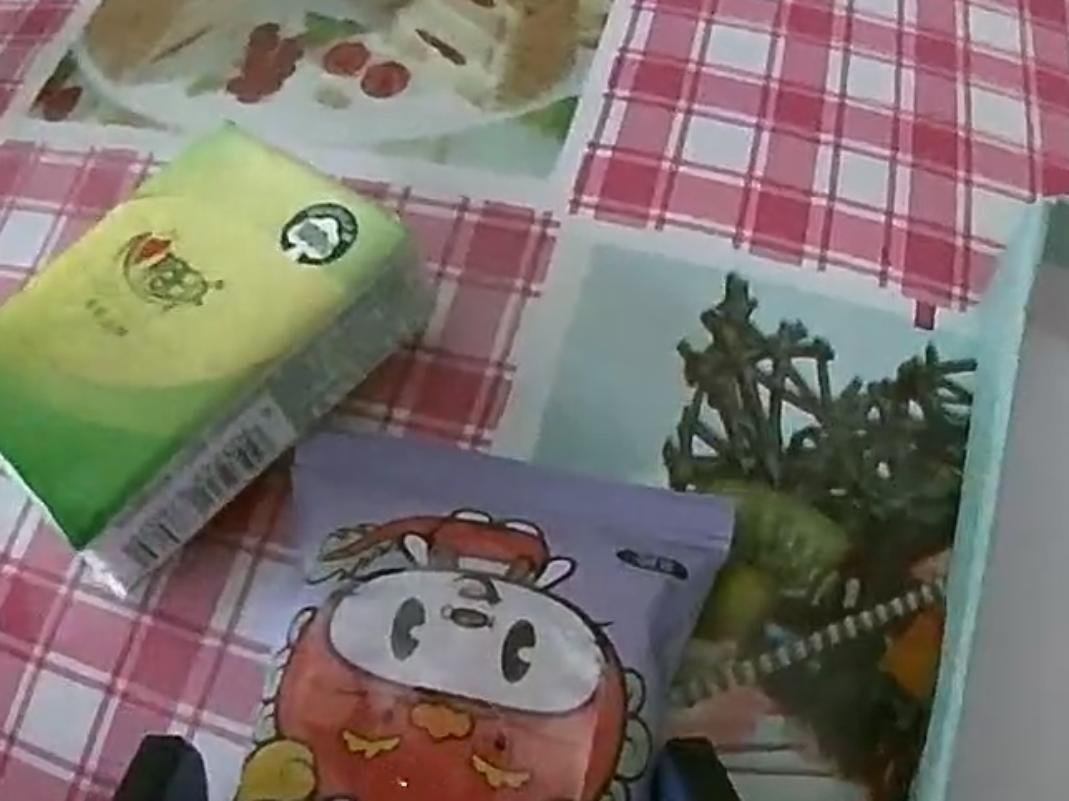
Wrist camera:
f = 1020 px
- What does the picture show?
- A green and yellow pack and a purple bag with a cartoon character lie on a red and white checked tablecloth printed with food pictures, with dark gripper tips at the bottom edge.
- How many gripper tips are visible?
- Two
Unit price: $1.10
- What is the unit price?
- $1.10
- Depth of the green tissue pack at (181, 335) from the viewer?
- 5 inches
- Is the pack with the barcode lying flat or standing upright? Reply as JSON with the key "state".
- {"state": "lying flat"}
